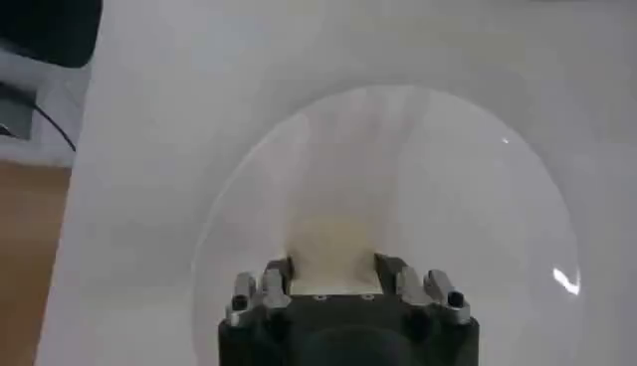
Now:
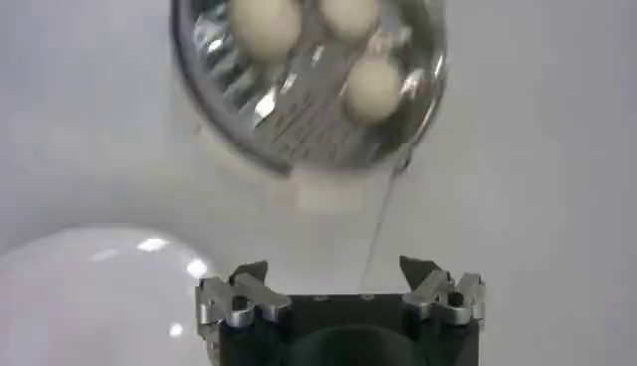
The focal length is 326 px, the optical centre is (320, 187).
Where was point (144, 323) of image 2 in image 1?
[442, 238]
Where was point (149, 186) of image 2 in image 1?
[395, 38]
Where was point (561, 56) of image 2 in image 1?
out of view
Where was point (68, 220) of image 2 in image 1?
[309, 101]
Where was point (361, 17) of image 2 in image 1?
out of view
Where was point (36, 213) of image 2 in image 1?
[271, 96]
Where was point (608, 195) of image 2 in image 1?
out of view
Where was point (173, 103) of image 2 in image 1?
out of view
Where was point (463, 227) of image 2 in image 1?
out of view
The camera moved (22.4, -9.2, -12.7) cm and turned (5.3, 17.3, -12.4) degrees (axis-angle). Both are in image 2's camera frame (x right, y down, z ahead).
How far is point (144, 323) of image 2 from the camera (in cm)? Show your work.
Same point in image 1: (442, 238)
Lens distortion: small
Without the rotation = (442, 238) rotated by (-5.3, -17.3, 12.4) degrees = (324, 279)
Parallax in x = 324 - 144 = 180 px
Pixels from centre = 324 - 320 = 4 px
Depth = (focal length * move right - pixels from centre * move ahead) / parallax = (326 * 22.4 - 4 * (-12.7)) / 180 = (7302.4 - (-50.8)) / 180 = 7353.2 / 180 = 40.9 cm
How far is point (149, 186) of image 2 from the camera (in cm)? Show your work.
Same point in image 1: (395, 38)
Lens distortion: small
Without the rotation = (395, 38) rotated by (-5.3, -17.3, 12.4) degrees = (320, 85)
Parallax in x = 320 - 149 = 171 px
Pixels from centre = 320 - 320 = 0 px
Depth = (focal length * move right - pixels from centre * move ahead) / parallax = (326 * 22.4 - 0 * (-12.7)) / 171 = (7302.4 - 0) / 171 = 7302.4 / 171 = 42.7 cm
